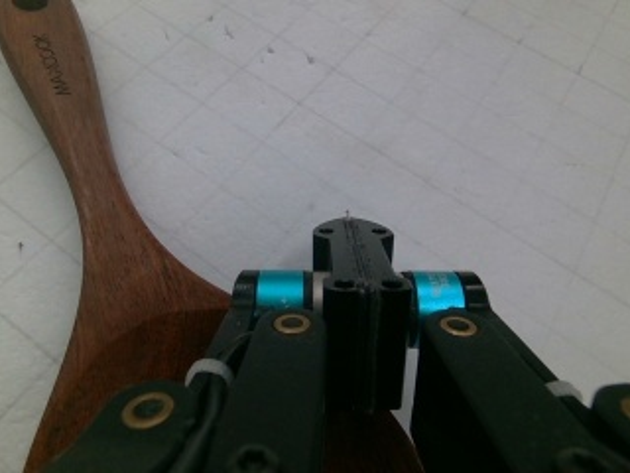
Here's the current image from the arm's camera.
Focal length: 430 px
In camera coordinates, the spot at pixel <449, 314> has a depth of 70 millimeters.
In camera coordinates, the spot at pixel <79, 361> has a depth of 81 millimeters.
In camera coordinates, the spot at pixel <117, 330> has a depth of 83 millimeters.
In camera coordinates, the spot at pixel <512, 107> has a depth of 149 millimeters.
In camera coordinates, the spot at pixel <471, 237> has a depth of 124 millimeters.
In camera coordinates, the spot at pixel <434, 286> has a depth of 77 millimeters.
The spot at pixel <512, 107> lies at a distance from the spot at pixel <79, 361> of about 149 millimeters.
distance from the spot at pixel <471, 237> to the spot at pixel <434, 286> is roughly 53 millimeters
